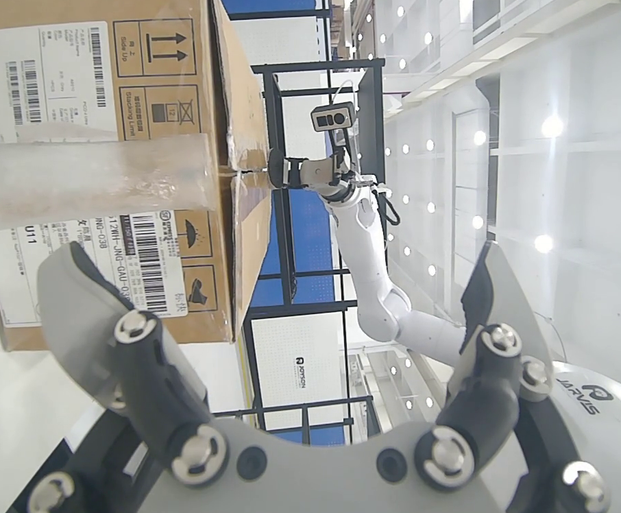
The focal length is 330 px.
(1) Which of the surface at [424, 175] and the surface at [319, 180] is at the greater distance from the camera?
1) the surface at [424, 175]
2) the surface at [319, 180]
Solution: 1
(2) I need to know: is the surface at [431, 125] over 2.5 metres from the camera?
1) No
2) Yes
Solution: 2
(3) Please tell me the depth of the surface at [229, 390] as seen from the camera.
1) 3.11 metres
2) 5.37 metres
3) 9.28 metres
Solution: 1
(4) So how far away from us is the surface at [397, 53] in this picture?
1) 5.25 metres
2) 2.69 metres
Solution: 1
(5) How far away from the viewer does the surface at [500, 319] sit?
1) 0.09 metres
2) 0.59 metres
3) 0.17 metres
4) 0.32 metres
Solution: 1
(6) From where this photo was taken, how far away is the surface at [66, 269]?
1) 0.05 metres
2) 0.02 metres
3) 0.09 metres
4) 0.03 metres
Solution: 3
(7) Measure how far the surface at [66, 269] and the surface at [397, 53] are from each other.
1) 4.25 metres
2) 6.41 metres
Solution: 2
